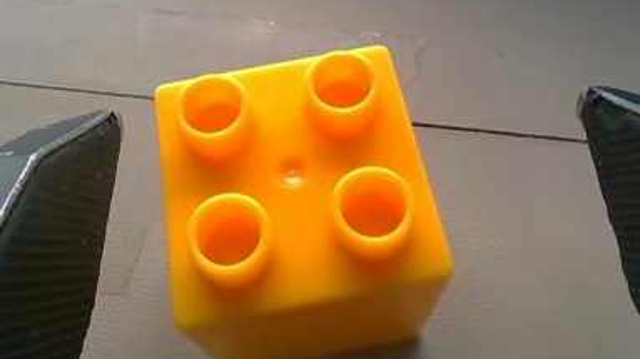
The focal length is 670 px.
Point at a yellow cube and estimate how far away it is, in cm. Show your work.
Location: (298, 201)
Edges: (167, 235), (429, 183)
Apparent size = √((429 - 167)² + (235 - 183)²) = 267 px
True size ≈ 3.5 cm
Depth = focal length · true size / apparent size = 670 · 3.5 / 267 = 8.8 cm
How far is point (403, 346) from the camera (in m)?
0.11
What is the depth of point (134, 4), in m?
0.15
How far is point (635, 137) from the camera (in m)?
0.09
